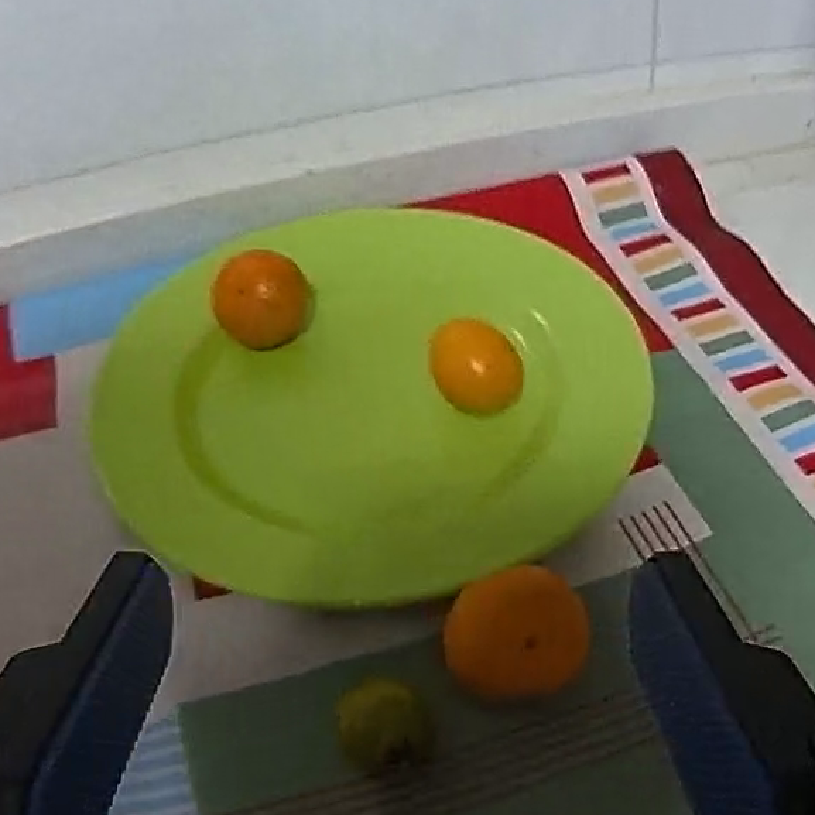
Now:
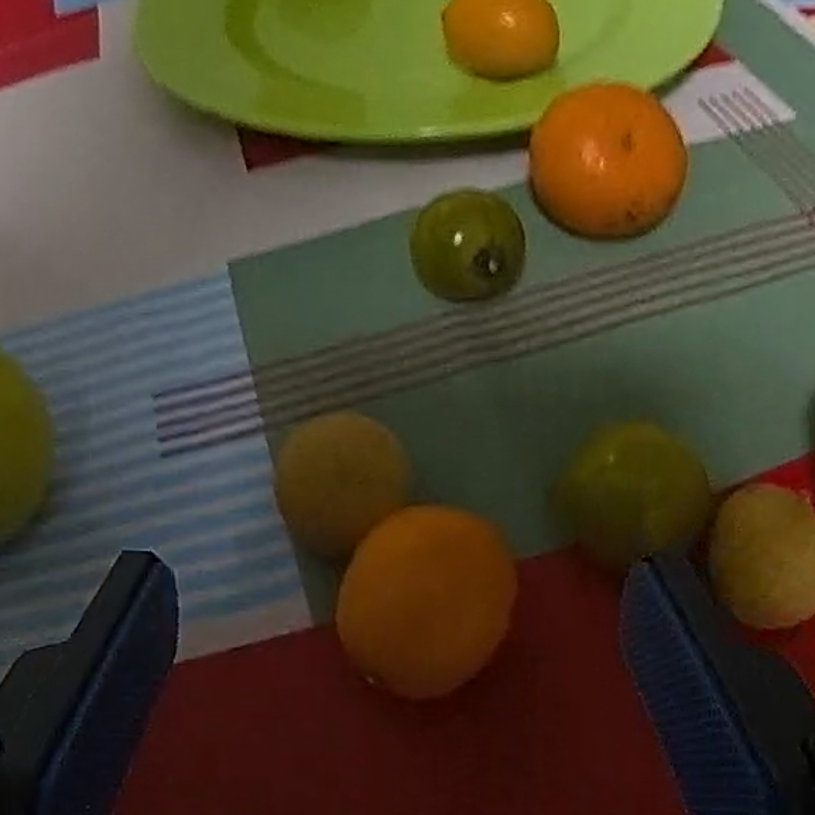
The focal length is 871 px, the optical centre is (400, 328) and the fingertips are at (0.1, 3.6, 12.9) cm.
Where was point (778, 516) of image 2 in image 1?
out of view
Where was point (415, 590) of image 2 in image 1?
out of view
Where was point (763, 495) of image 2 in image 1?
out of view
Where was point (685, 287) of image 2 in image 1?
[579, 749]
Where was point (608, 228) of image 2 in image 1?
[512, 704]
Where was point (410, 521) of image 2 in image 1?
out of view
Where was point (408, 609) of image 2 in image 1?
out of view
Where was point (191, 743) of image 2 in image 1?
out of view
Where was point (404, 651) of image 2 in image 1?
out of view
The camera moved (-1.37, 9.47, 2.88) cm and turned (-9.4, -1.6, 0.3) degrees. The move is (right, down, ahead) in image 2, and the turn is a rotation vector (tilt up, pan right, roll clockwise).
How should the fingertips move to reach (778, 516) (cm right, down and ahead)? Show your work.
Match in image 1: out of view, so can't triangulate
Depth by eye ≈ 14.8 cm
Right of the camera ≈ 7.0 cm
Down from the camera ≈ 3.5 cm
Offset = (right, down, depth) - fingertips = (7.0, 3.5, 14.8) - (0.1, 3.6, 12.9) = (6.9, -0.1, 1.9) cm
Between the fingers? no
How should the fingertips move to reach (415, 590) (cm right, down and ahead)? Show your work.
Match in image 1: out of view, so can't triangulate
Depth by eye ≈ 14.1 cm
Right of the camera ≈ 0.3 cm
Down from the camera ≈ 4.4 cm
Offset = (right, down, depth) - fingertips = (0.3, 4.4, 14.1) - (0.1, 3.6, 12.9) = (0.2, 0.8, 1.2) cm
Between the fingers? maybe
